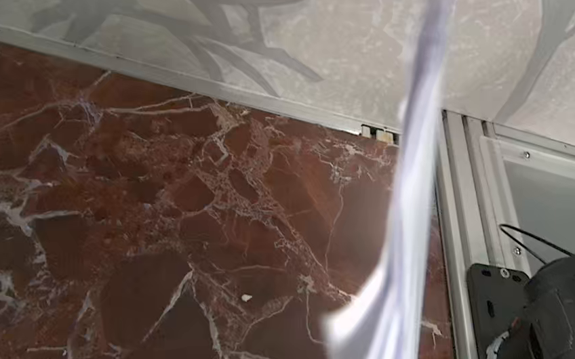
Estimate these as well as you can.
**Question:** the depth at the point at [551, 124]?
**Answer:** It's 55.6 cm away.

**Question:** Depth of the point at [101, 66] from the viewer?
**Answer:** 50.1 cm from the camera.

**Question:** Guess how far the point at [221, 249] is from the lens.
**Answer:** Looks like 40.3 cm.

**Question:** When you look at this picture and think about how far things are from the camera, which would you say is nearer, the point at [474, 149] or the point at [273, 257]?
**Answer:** The point at [273, 257] is in front.

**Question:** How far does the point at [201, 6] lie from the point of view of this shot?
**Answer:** Around 51.6 cm.

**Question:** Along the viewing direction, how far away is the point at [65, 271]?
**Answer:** The camera is 37.6 cm from the point at [65, 271].

